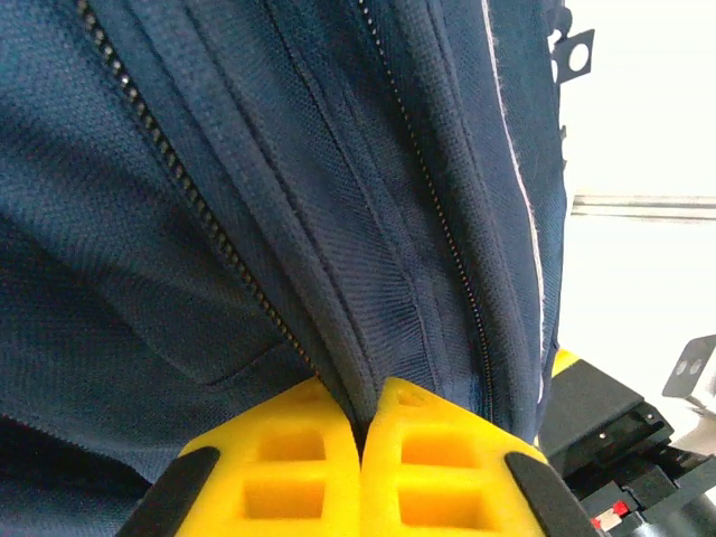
[request] Do you think the spot at (586, 458) or the spot at (369, 64) is closer to the camera?
[reply] The spot at (369, 64)
[request] Would the spot at (414, 110) be more than 0.11m from the camera in this shot?
[reply] No
[request] Which one's further back, the spot at (310, 204) or the spot at (675, 288)?
[reply] The spot at (675, 288)
[request] How far does the camera sit from the spot at (679, 45)?
[reply] 0.463m
[request] What distance separates the spot at (499, 217) from the camera?
[reply] 0.090m
